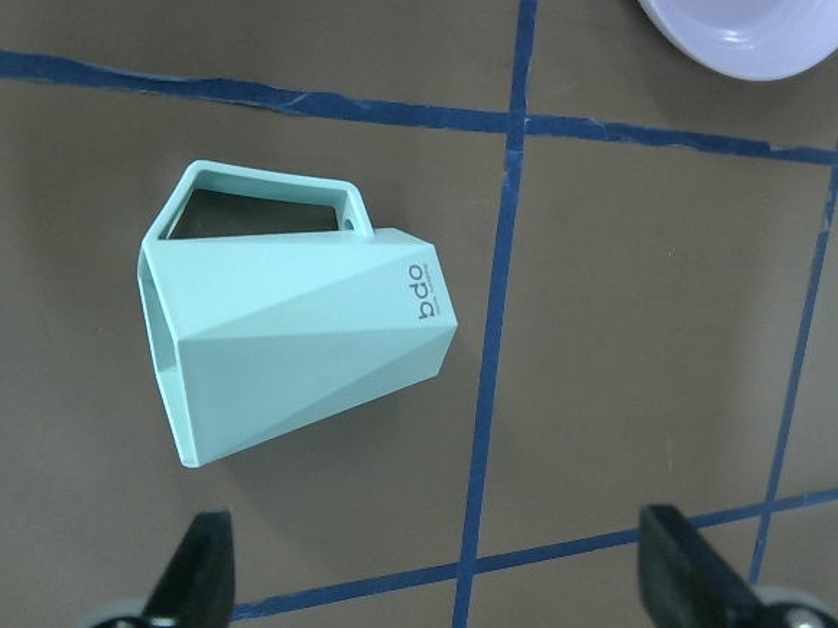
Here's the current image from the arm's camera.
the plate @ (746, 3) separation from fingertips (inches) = 13.4
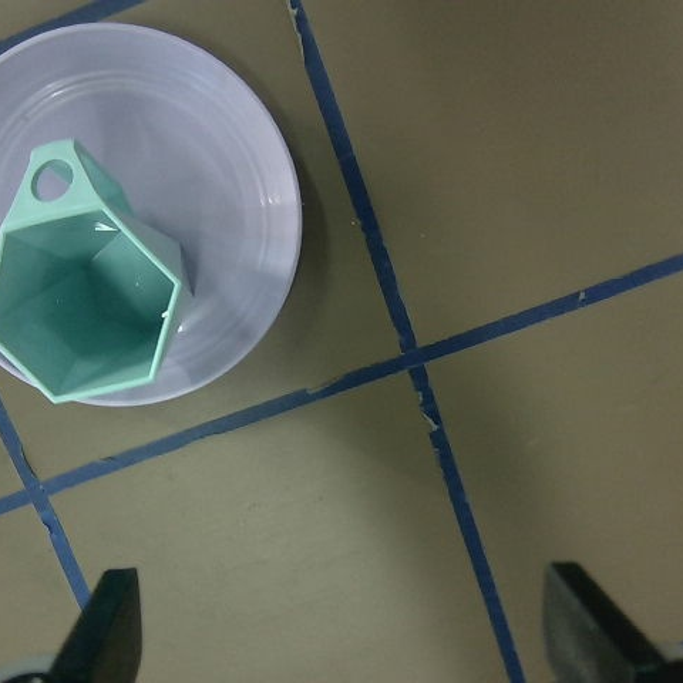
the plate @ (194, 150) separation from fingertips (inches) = 10.6
